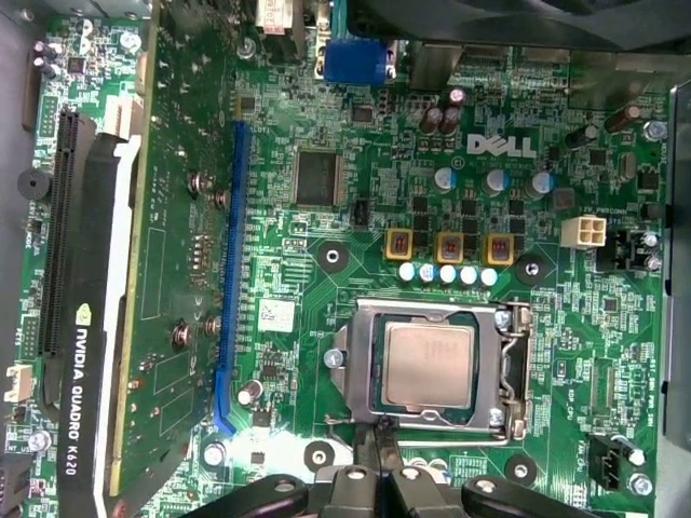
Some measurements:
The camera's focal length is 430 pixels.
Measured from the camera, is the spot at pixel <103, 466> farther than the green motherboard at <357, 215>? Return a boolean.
false
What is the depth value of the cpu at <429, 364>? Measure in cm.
Somewhere near 15.5 centimeters.
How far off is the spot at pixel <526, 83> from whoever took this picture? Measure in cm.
16.4 centimeters.
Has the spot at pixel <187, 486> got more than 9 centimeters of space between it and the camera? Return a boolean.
true
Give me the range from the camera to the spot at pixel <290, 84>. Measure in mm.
165 millimeters.
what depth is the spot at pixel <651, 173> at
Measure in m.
That's 0.160 meters.
